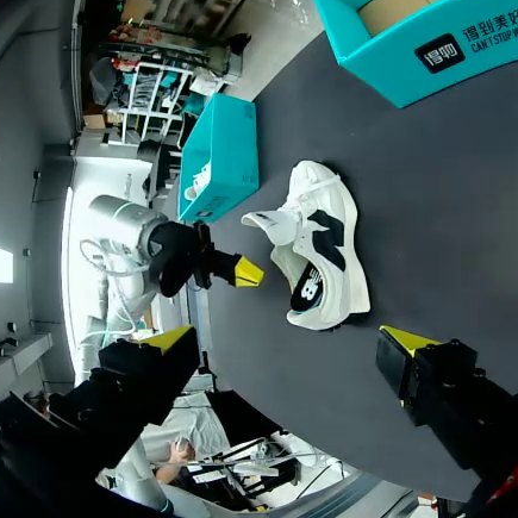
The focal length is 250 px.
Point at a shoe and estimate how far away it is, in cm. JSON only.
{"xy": [311, 231], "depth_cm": 36.2}
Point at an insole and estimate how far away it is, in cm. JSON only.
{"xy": [309, 291], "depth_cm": 35.8}
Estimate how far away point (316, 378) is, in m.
0.46
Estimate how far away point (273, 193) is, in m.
0.60
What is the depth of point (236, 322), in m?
0.76
